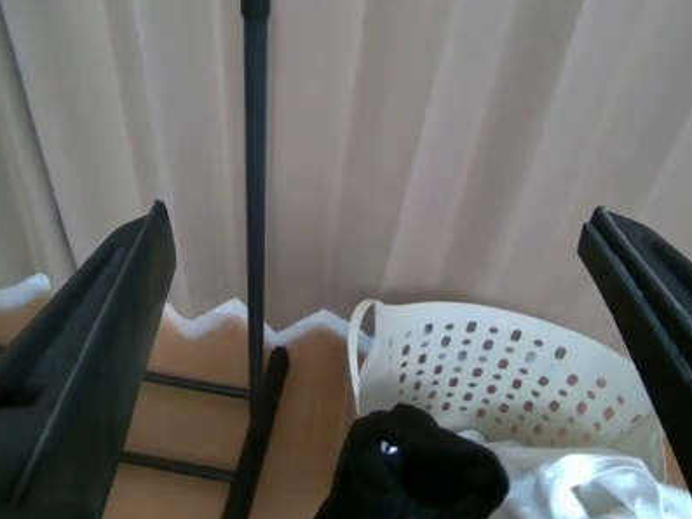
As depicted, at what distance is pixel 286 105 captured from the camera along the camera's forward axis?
0.834 metres

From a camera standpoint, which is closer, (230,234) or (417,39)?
(417,39)

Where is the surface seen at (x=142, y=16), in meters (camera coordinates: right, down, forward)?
(-0.281, -0.336, 0.770)

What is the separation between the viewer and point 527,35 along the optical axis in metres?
0.756

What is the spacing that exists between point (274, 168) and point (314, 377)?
0.451 metres

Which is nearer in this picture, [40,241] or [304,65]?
[304,65]

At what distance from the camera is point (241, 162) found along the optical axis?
0.963 metres

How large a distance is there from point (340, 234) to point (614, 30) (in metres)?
0.546

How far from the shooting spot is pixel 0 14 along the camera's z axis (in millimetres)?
778

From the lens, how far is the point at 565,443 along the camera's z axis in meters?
0.935

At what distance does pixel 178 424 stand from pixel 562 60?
866mm

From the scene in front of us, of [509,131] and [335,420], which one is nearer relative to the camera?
[509,131]

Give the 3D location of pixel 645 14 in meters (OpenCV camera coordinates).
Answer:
(0.379, -0.310, 0.709)

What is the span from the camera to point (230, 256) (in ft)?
3.690

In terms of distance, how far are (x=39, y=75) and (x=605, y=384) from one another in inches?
38.03

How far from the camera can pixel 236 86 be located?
2.811 ft

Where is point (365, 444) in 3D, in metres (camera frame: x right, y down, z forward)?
(0.022, 0.207, 0.632)

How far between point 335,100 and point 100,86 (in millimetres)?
371

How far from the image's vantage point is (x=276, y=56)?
2.577ft

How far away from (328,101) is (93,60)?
1.190 ft

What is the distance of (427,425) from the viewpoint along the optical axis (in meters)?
0.651
